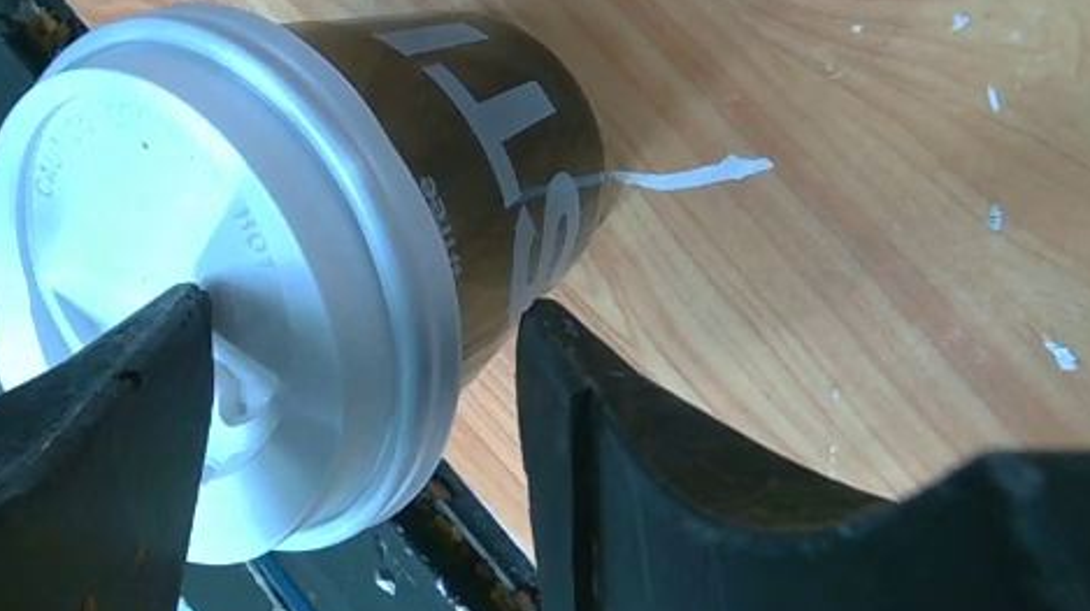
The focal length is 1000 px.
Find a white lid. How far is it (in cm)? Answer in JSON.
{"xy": [198, 168], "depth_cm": 13.3}
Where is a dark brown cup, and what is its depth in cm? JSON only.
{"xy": [472, 94], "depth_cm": 16.9}
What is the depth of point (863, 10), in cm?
17.4
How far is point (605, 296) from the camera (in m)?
0.223
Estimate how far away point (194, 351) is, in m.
0.130
